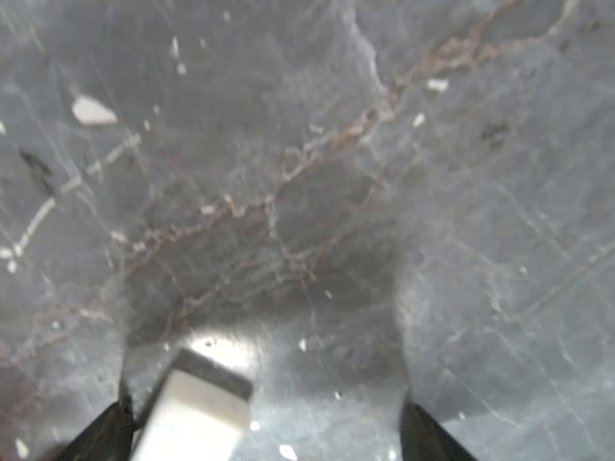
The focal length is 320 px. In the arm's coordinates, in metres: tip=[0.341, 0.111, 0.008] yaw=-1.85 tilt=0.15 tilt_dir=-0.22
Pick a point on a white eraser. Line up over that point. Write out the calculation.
White eraser: pixel (198, 422)
Spot straight below the gripper: (273, 414)
Offset right in the image: about -0.021 m
Offset up in the image: about 0.004 m
Image right, in the arm's axes = (cos(yaw), sin(yaw)) = (cos(-1.85), sin(-1.85)) = (-0.276, -0.961)
Image up, in the arm's axes = (-sin(yaw), cos(yaw)) = (0.961, -0.276)
Move = offset right * image right + offset up * image up = -0.021 * (-0.276, -0.961) + 0.004 * (0.961, -0.276) = (0.010, 0.019) m
Target = tip + move = (0.341, 0.111) + (0.010, 0.019) = (0.351, 0.130) m
Distance to move = sqrt(0.010^2 + 0.019^2) = 0.021 m
Already lined up (within 0.02 m)? 0.021 >= 0.02, so no
